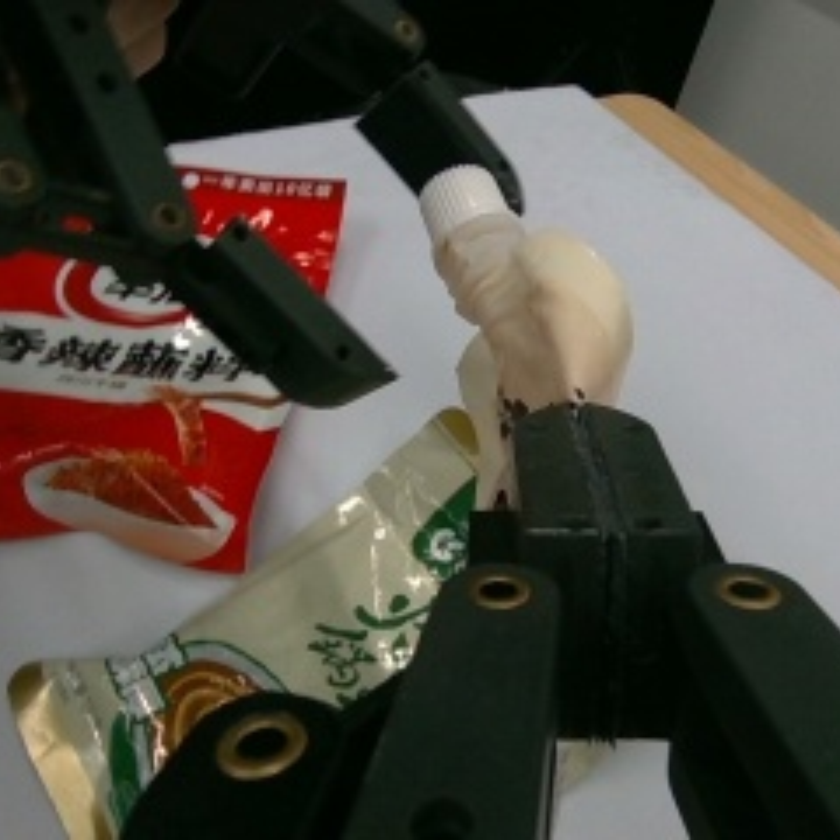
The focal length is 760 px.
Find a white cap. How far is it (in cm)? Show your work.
Pixel: (463, 197)
Endpoints: (424, 215), (495, 185)
Span in the image = sqrt((495 - 424)**2 + (215 - 185)**2) = 77 px
Real span ~ 1.7 cm
Depth = focal length * real span / span in the image = 760 * 1.7 / 77 = 16.8 cm
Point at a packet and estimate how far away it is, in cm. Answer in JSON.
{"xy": [71, 418], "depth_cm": 27.8}
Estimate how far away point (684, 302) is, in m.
0.42
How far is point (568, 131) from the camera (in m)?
0.53
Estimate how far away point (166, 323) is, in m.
0.34
